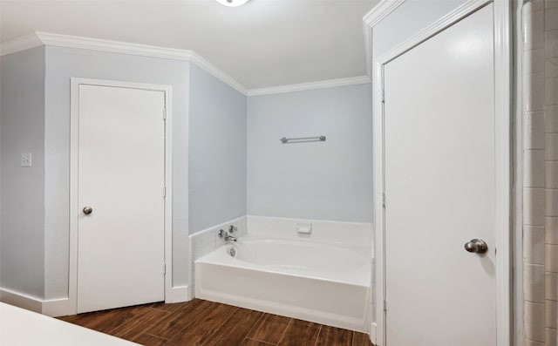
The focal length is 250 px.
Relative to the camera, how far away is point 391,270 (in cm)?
159

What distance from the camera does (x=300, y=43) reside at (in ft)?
7.04

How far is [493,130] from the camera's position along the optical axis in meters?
1.08

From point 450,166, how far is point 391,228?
1.78 ft

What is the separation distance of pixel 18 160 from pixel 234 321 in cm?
227

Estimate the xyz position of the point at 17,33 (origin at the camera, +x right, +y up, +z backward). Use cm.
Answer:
(-210, 112, -200)

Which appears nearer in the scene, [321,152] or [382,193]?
[382,193]

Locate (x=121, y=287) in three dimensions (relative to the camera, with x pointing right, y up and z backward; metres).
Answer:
(-1.37, -0.99, -2.16)

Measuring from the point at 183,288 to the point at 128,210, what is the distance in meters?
0.87

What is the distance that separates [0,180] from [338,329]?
3.16 meters

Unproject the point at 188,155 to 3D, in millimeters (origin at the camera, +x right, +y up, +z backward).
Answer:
(-839, 162, -2314)

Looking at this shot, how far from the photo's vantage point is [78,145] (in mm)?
2057

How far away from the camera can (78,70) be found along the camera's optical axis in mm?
2082

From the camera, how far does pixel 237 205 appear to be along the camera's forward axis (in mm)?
3123

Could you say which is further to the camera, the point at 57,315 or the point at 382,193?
the point at 57,315

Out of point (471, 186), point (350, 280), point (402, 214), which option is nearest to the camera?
point (471, 186)

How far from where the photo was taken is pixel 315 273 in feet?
6.85

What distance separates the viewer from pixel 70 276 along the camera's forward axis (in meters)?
2.05

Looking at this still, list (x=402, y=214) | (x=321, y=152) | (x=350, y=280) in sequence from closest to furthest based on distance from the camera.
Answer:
1. (x=402, y=214)
2. (x=350, y=280)
3. (x=321, y=152)

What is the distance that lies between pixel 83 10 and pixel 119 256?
6.23 ft

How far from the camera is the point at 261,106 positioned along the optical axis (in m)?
3.29

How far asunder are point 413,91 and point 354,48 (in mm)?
991

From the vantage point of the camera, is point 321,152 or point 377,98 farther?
point 321,152
